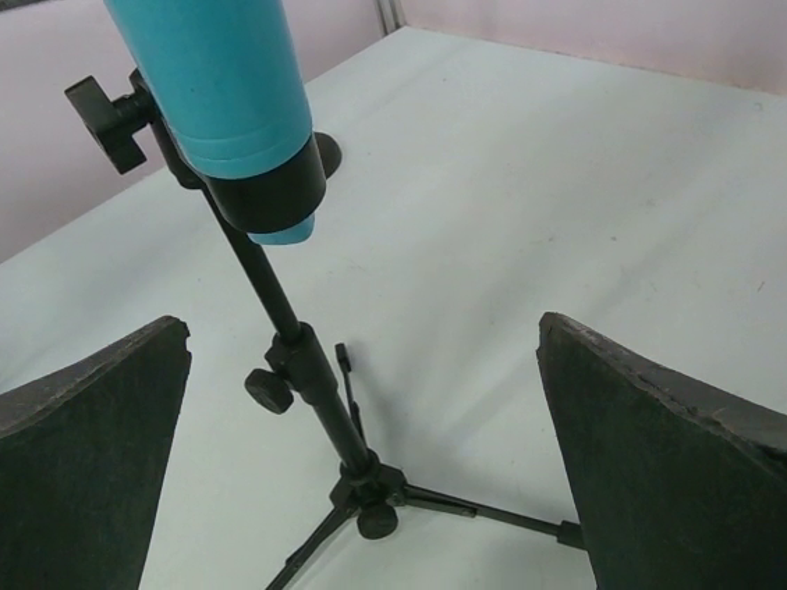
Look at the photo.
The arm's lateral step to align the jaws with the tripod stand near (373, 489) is 0.006 m right.
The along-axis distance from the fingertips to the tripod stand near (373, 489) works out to 0.027 m.
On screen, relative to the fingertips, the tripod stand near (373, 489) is lower.
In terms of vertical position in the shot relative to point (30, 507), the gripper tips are further up.
